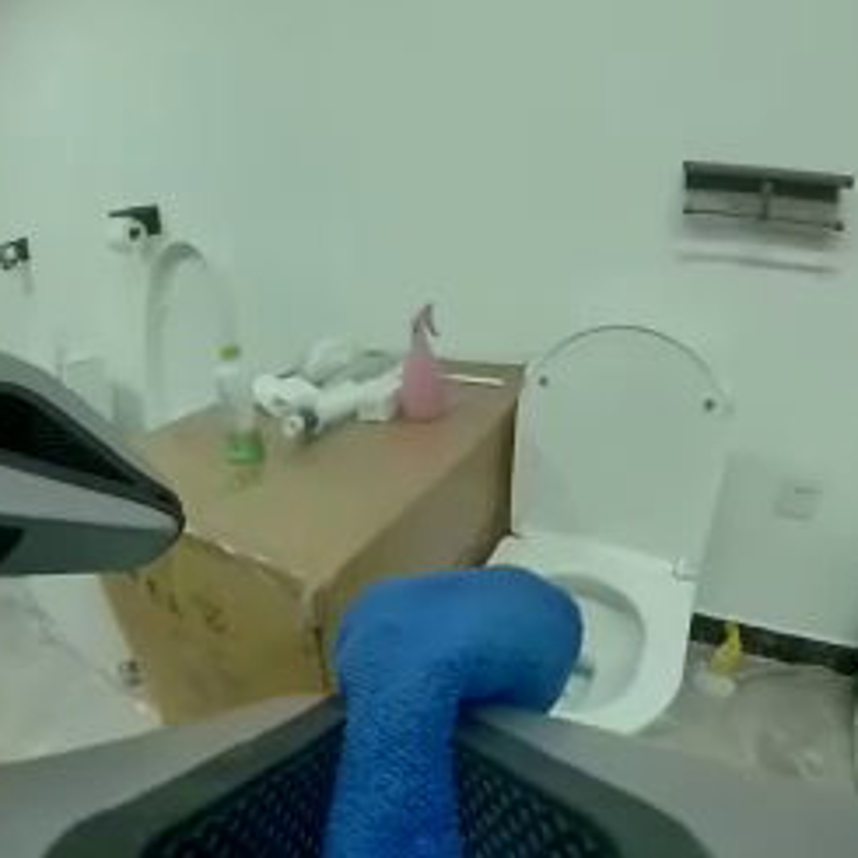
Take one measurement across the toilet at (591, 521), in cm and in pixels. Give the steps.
Actual size ≈ 35.8 cm
Opposite edges: (514, 506), (703, 544)
Size in the image = √((703 − 514)² + (544 − 506)²) = 193 px
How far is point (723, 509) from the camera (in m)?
1.087
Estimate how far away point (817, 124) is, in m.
0.731
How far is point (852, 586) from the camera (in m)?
0.971
